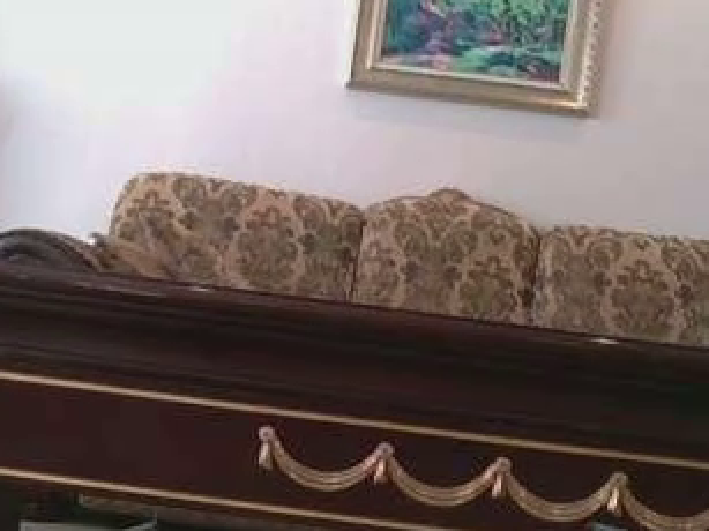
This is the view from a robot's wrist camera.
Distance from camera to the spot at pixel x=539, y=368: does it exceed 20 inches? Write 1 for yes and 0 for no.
1
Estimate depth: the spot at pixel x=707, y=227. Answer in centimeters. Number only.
296.8
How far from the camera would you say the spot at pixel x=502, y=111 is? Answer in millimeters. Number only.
3034
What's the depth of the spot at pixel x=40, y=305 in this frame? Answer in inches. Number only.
32.7
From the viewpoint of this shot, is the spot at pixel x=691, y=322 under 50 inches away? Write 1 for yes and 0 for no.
0
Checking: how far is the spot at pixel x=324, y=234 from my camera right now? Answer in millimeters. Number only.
2702
